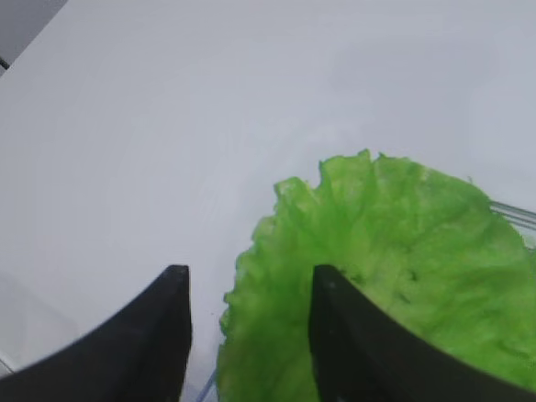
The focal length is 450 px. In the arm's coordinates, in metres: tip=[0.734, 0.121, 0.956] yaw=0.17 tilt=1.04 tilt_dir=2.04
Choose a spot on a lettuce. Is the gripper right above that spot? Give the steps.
Lettuce: at (410, 231)
Going straight down, the gripper lands at: (249, 298)
Gap right in the picture ≈ 0.043 m
Gap up in the picture ≈ 0.029 m
Picture right, in the arm's axes = (cos(yaw), sin(yaw)) = (cos(0.17), sin(0.17)) = (0.986, 0.169)
Picture up, in the arm's axes = (-sin(yaw), cos(yaw)) = (-0.169, 0.986)
Move = gap right * picture right + gap up * picture up = 0.043 * (0.986, 0.169) + 0.029 * (-0.169, 0.986) = (0.037, 0.036) m
Target = tip + move = (0.734, 0.121) + (0.037, 0.036) = (0.771, 0.157) m
Length of the move = sqrt(0.037^2 + 0.036^2) = 0.052 m
Lined up (within 0.02 m)? 0.052 >= 0.02, so no
